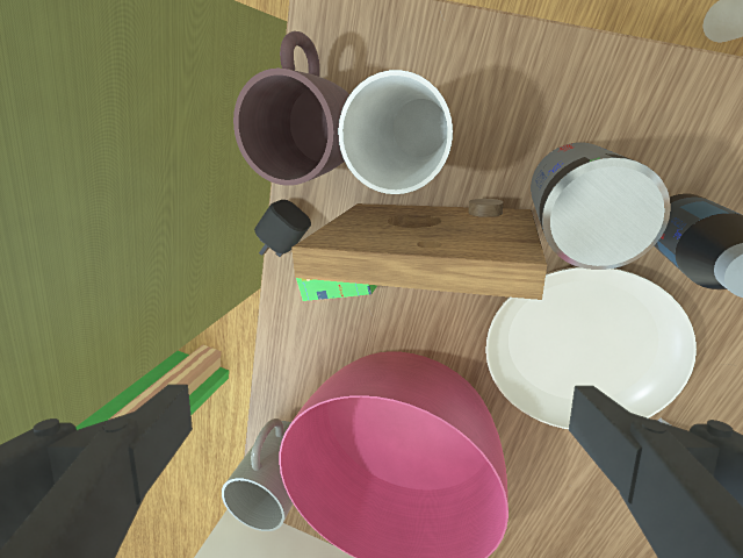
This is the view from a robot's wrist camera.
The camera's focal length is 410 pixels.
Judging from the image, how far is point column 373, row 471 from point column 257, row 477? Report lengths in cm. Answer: 15.0
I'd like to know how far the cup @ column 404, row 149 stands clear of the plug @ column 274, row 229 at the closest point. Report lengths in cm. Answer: 10.9
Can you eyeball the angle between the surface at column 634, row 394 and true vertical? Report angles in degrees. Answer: 59
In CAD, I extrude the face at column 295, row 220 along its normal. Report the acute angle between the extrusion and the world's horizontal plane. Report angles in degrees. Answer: 1
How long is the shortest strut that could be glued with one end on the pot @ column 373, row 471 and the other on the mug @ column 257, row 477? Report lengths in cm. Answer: 2.0
